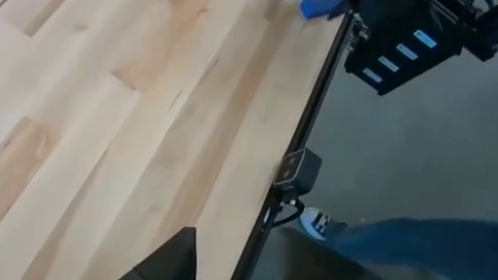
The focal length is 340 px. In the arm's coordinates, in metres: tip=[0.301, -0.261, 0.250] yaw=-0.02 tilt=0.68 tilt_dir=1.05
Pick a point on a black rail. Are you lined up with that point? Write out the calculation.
Black rail: pixel (304, 124)
Where the gripper would land if lowered straight down: (128, 255)
Gap right in the picture ≈ 0.224 m
Gap up in the picture ≈ 0.173 m
Picture right, in the arm's axes = (cos(yaw), sin(yaw)) = (cos(-0.02), sin(-0.02)) = (1.000, -0.020)
Picture up, in the arm's axes = (-sin(yaw), cos(yaw)) = (0.020, 1.000)
Move = gap right × picture right + gap up × picture up = 0.224 × (1.000, -0.020) + 0.173 × (0.020, 1.000) = (0.227, 0.169) m
New position = tip + move = (0.301, -0.261) + (0.227, 0.169) = (0.528, -0.092) m
Length of the move = √(0.227² + 0.169²) = 0.283 m
Lined up (within 0.02 m)? 0.283 ≥ 0.02, so no
